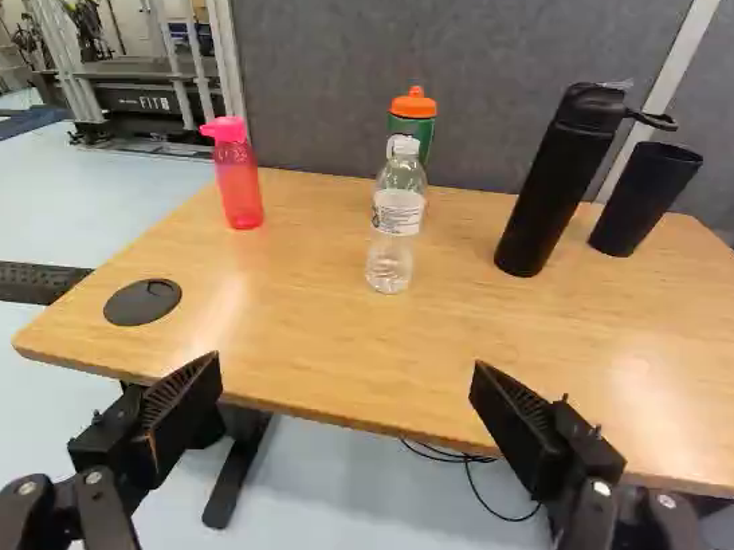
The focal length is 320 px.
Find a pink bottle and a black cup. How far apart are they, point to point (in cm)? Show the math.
Pink bottle: pixel (239, 173), depth ≈ 52.0 cm
Black cup: pixel (644, 201), depth ≈ 48.2 cm
Offset in the image plane ≈ 63.7 cm
Depth offset = 52.0 - 48.2 = 3.8 cm
Distance = sqrt(offset in the image plane^2 + depth offset^2) = sqrt(63.7^2 + 3.8^2) = 63.8 cm
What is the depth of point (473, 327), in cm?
41.8
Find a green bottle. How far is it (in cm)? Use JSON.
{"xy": [412, 124], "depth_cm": 47.8}
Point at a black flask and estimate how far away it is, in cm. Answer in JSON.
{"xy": [558, 180], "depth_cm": 40.6}
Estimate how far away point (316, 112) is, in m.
0.732
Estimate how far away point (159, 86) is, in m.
2.556
